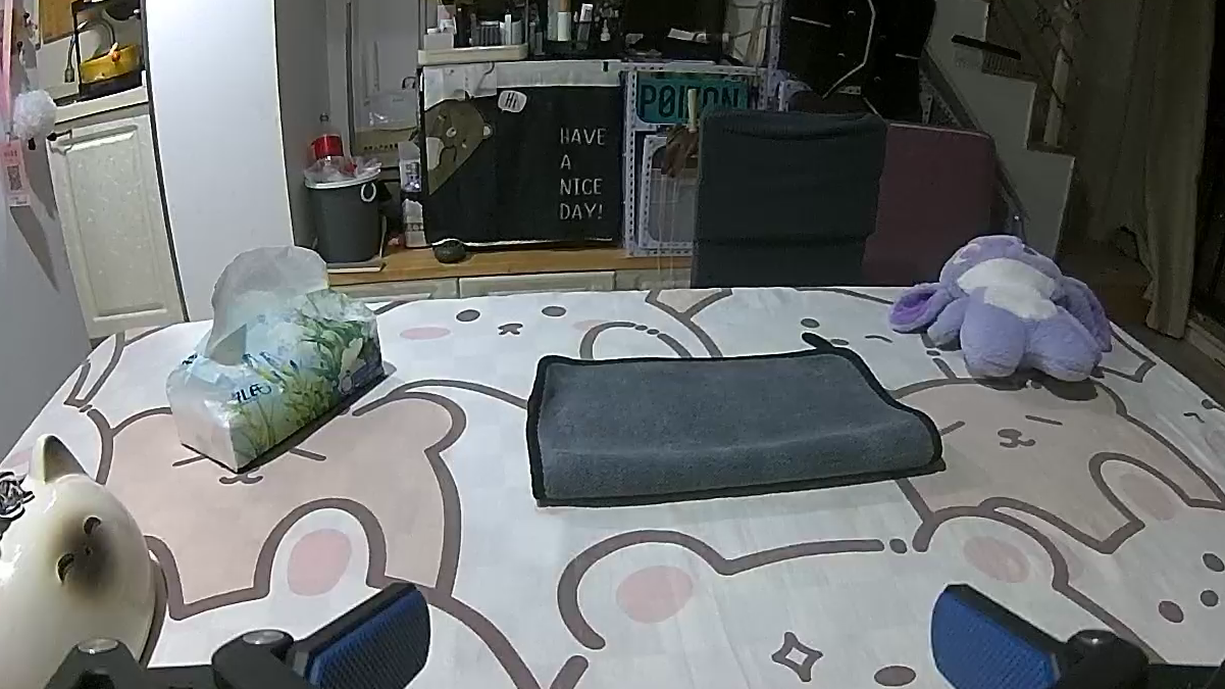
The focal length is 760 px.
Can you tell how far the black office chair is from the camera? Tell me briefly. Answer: Somewhere near 143.0 centimeters.
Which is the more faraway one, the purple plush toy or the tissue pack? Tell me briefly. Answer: the purple plush toy
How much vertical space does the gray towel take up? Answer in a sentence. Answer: I'd say 2.9 centimeters.
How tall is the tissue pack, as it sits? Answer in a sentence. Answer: It's 12.2 centimeters tall.
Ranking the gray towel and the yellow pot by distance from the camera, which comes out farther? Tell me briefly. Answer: Probably the yellow pot.
